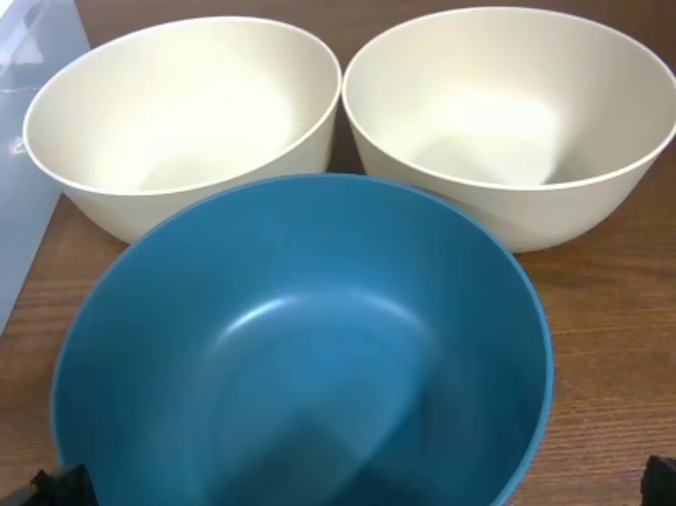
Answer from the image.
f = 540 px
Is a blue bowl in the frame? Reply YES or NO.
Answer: YES
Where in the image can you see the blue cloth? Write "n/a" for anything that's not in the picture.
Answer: n/a
